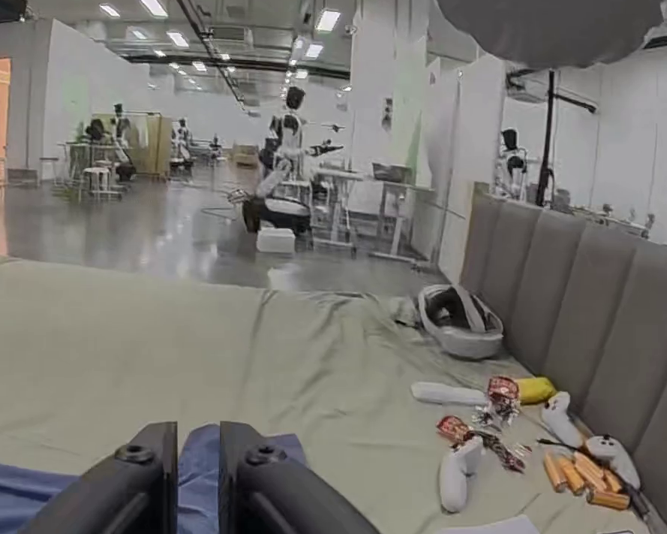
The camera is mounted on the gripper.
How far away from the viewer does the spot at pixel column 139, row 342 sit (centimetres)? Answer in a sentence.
From the lens, the spot at pixel column 139, row 342 is about 76.0cm away.
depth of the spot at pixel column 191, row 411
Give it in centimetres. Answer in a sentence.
Along the camera's viewing axis, the spot at pixel column 191, row 411 is 59.1cm out.
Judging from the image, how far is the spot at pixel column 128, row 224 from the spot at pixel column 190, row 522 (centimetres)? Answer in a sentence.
The distance from the spot at pixel column 128, row 224 to the spot at pixel column 190, row 522 is 409.9cm.
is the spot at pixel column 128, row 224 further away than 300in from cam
Nope.
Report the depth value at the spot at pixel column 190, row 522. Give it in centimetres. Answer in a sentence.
The camera sees the spot at pixel column 190, row 522 at a depth of 39.3cm.
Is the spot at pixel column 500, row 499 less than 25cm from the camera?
Nope.
